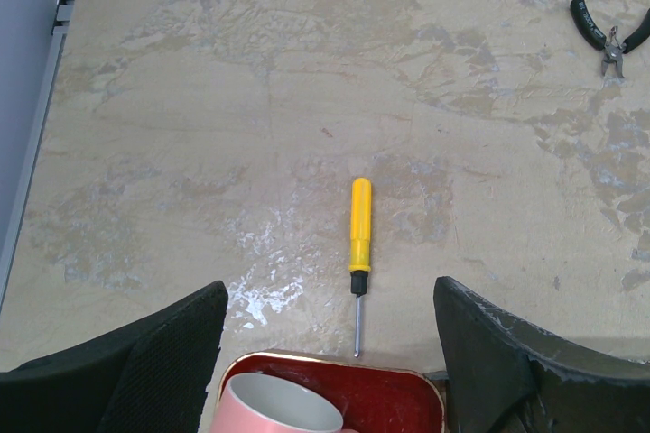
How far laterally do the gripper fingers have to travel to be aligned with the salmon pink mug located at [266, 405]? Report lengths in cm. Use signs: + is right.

-4.7

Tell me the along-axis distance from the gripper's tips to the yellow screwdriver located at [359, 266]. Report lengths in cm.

10.2

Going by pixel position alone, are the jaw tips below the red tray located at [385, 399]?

no

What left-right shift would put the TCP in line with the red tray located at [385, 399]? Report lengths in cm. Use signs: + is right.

3.2

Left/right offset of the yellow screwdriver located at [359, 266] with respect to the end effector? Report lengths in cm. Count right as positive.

1.3

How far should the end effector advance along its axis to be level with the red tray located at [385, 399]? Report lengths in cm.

1.5

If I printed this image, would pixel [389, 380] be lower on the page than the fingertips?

yes

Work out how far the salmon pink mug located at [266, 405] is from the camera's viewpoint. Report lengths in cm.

24.6

